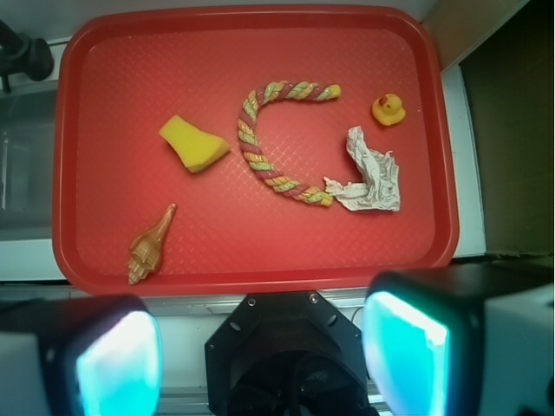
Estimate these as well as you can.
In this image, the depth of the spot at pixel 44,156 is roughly 299 mm.
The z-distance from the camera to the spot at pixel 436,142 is 295 mm.
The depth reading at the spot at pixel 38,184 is 297 mm.
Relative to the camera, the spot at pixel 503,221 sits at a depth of 281 mm.
